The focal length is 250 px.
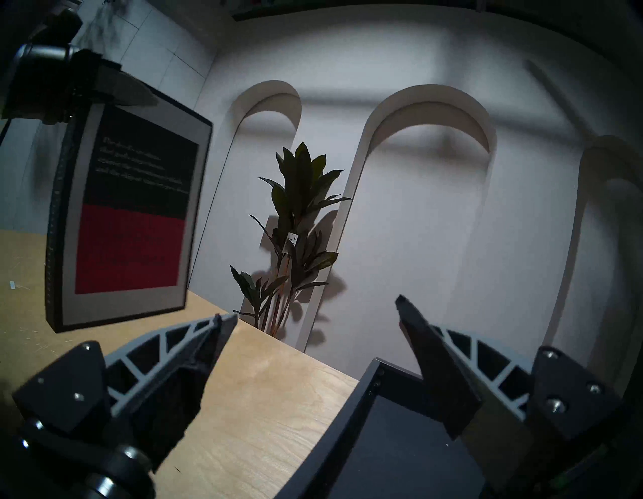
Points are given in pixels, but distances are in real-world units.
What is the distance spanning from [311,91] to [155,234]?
1.84 meters

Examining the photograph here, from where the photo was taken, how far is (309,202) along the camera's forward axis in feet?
4.74

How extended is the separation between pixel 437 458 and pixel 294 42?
2564 millimetres

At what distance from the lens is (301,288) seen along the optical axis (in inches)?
59.46

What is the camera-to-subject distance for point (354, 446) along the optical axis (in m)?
0.25

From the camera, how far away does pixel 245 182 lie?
6.796 ft

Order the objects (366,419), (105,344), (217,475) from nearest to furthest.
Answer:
(217,475) < (366,419) < (105,344)

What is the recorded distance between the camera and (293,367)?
20.57 inches

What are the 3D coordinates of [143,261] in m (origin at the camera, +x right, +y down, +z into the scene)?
(-0.201, 0.012, 0.263)

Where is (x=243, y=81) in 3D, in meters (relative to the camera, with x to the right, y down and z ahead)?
(-0.656, -1.480, 1.970)

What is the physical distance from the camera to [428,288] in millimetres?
1461

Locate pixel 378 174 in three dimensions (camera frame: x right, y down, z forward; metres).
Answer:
(0.414, -0.524, 1.658)

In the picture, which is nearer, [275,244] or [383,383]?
[383,383]

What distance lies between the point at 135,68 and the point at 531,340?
10.399 ft

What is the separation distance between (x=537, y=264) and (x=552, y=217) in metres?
0.26

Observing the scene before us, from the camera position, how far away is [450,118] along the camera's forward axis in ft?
4.92

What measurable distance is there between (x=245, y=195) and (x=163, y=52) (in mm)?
1416

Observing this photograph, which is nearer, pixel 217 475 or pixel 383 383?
pixel 217 475

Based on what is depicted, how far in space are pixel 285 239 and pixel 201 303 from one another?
0.77m

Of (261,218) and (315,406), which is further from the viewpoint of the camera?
(261,218)

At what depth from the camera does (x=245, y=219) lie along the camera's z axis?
2027 mm

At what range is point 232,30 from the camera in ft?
6.95

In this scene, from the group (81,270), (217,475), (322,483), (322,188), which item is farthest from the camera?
(322,188)
